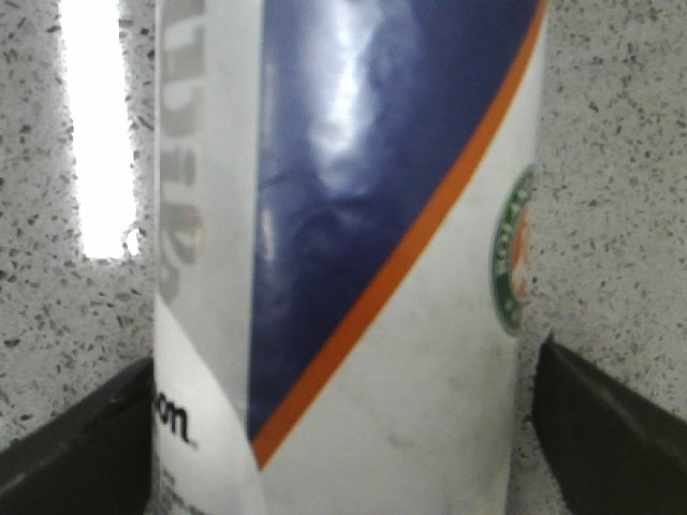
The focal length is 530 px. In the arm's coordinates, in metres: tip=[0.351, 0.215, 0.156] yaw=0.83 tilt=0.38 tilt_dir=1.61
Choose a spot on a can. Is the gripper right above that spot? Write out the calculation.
Can: pixel (345, 144)
Spot straight below the gripper: (353, 390)
Offset right in the image ~ -0.011 m
Offset up in the image ~ 0.050 m
Image right, in the arm's axes = (cos(yaw), sin(yaw)) = (cos(0.83), sin(0.83)) = (0.675, 0.738)
Image up, in the arm's axes = (-sin(yaw), cos(yaw)) = (-0.738, 0.675)
Move = offset right * image right + offset up * image up = -0.011 * (0.675, 0.738) + 0.050 * (-0.738, 0.675) = (-0.044, 0.026) m
Target = tip + move = (0.351, 0.215) + (-0.044, 0.026) = (0.307, 0.241) m
Distance to move = sqrt((-0.044)**2 + 0.026**2) = 0.051 m
Lined up (within 0.02 m)? 0.051 >= 0.02, so no
